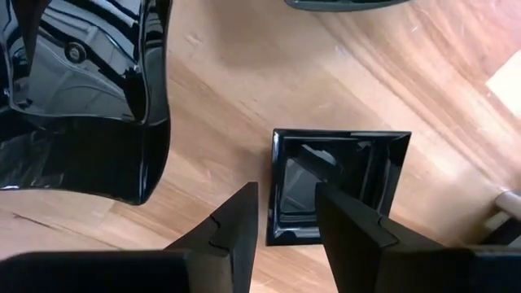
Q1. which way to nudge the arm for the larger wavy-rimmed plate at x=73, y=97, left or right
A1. Left.

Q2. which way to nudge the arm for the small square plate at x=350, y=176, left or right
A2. Right.

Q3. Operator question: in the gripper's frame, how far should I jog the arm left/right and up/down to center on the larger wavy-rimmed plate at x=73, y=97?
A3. Left by 85 mm, up by 38 mm.

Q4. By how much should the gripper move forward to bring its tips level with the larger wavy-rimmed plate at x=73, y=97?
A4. ~7 mm.

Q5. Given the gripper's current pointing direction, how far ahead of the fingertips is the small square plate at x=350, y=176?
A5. ~28 mm.

